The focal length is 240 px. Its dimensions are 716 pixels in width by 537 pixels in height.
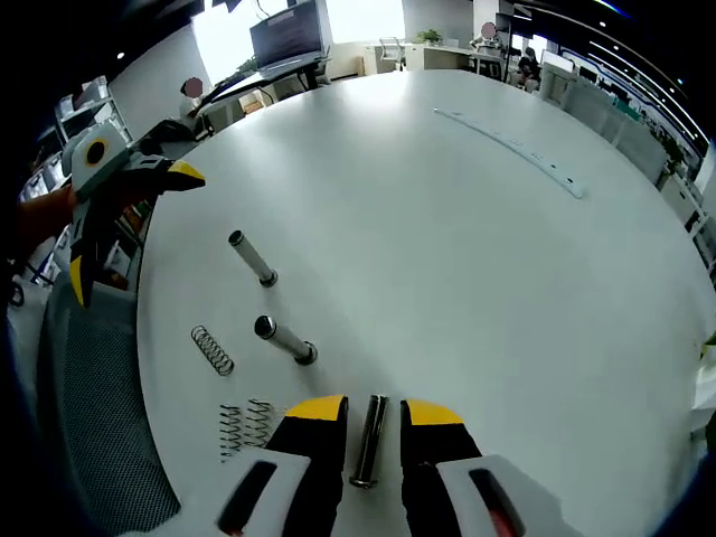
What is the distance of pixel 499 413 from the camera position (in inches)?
4.83

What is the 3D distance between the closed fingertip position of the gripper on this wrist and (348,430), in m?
0.034

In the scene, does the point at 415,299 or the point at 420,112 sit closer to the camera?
the point at 415,299

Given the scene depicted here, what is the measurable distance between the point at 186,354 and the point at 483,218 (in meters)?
0.306

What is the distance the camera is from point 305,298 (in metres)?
0.179

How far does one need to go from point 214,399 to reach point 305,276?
12.9cm

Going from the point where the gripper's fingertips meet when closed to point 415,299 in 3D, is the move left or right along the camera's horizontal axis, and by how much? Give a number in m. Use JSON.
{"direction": "right", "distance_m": 0.030}

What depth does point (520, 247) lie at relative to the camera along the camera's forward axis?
0.596ft

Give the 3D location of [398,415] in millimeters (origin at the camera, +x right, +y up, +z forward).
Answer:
(19, -81, 132)

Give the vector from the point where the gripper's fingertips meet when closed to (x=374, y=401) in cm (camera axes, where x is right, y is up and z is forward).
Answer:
(-0.1, -0.7, 0.5)

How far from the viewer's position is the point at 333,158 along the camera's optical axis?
0.902ft

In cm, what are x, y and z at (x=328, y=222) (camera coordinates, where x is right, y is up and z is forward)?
(-3.8, 6.1, 21.6)

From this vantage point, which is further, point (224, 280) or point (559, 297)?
point (224, 280)

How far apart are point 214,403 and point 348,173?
26.7 centimetres

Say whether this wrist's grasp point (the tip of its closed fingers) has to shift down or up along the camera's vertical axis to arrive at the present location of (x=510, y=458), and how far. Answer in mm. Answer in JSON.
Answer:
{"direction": "down", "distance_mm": 52}

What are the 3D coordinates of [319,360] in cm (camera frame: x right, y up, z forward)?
(-3.4, -5.1, 15.4)

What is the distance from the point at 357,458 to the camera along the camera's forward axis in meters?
0.120

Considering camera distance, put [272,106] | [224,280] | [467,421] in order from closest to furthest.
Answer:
[467,421]
[224,280]
[272,106]

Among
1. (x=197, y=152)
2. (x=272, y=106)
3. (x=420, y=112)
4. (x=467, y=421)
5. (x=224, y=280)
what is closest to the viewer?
(x=467, y=421)

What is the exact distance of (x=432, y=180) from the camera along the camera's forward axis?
233mm

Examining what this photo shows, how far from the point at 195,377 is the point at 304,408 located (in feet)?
0.443

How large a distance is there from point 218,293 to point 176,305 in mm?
65

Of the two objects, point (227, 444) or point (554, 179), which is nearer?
point (227, 444)

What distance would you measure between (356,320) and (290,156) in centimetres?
27.3

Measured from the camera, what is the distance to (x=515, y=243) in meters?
0.184

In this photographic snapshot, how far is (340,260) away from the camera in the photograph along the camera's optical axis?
193 millimetres

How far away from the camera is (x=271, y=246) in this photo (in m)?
0.210
